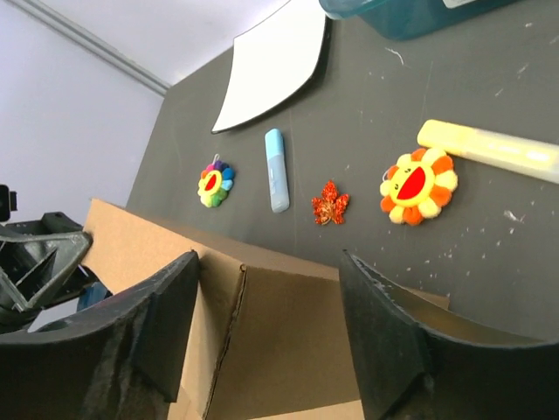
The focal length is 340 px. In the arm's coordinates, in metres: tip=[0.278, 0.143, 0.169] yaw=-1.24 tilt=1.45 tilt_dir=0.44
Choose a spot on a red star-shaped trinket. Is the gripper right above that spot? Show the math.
Red star-shaped trinket: pixel (328, 207)
Where the gripper would land: (270, 259)
Offset right in the picture ≈ -0.068 m, ignoring height (the point only appears right of the landing spot because of the viewpoint)
Offset up in the picture ≈ 0.123 m
Picture right, in the arm's axes = (cos(yaw), sin(yaw)) = (cos(-1.24), sin(-1.24)) = (0.325, -0.946)
Picture up, in the arm's axes = (-sin(yaw), cos(yaw)) = (0.946, 0.325)
Move = offset right × picture right + offset up × picture up = -0.068 × (0.325, -0.946) + 0.123 × (0.946, 0.325) = (0.094, 0.104) m
Goal = tip + move = (0.278, 0.143) + (0.094, 0.104) = (0.372, 0.247) m
Length of the move = √(0.094² + 0.104²) = 0.140 m
Lined up (within 0.02 m)? 0.140 ≥ 0.02, so no
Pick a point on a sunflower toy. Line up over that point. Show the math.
Sunflower toy: pixel (417, 187)
Where the gripper would land: (270, 259)
Offset right in the picture ≈ 0.026 m
Offset up in the picture ≈ 0.096 m
Picture right, in the arm's axes = (cos(yaw), sin(yaw)) = (cos(-1.24), sin(-1.24)) = (0.325, -0.946)
Picture up, in the arm's axes = (-sin(yaw), cos(yaw)) = (0.946, 0.325)
Move = offset right × picture right + offset up × picture up = 0.026 × (0.325, -0.946) + 0.096 × (0.946, 0.325) = (0.099, 0.007) m
Goal = tip + move = (0.278, 0.143) + (0.099, 0.007) = (0.377, 0.150) m
Length of the move = √(0.099² + 0.007²) = 0.099 m
Lined up before the move (within 0.02 m)? 0.099 ≥ 0.02, so no
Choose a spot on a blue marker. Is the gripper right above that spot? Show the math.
Blue marker: pixel (274, 140)
Where the gripper would land: (270, 259)
Offset right in the picture ≈ -0.131 m
Offset up in the picture ≈ 0.244 m
Picture right, in the arm's axes = (cos(yaw), sin(yaw)) = (cos(-1.24), sin(-1.24)) = (0.325, -0.946)
Picture up, in the arm's axes = (-sin(yaw), cos(yaw)) = (0.946, 0.325)
Move = offset right × picture right + offset up × picture up = -0.131 × (0.325, -0.946) + 0.244 × (0.946, 0.325) = (0.188, 0.203) m
Goal = tip + move = (0.278, 0.143) + (0.188, 0.203) = (0.466, 0.346) m
Length of the move = √(0.188² + 0.203²) = 0.277 m
Lined up (within 0.02 m)? 0.277 ≥ 0.02, so no
